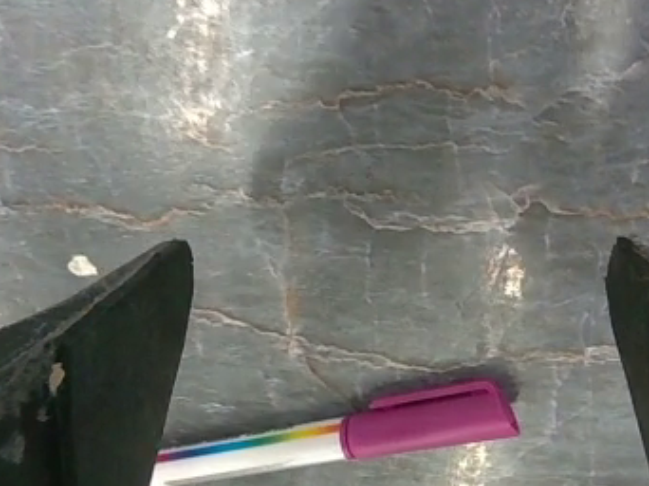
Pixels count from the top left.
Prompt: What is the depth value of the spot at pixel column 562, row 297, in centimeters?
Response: Depth: 17.1 cm.

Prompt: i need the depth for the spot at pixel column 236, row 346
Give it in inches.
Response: 7.8 in from the camera.

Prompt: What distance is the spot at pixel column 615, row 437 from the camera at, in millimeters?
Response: Looks like 187 mm.

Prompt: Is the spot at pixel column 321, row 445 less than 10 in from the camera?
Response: Yes.

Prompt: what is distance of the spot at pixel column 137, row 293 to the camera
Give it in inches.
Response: Approximately 5.0 in.

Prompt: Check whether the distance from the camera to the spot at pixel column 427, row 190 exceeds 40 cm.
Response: No.

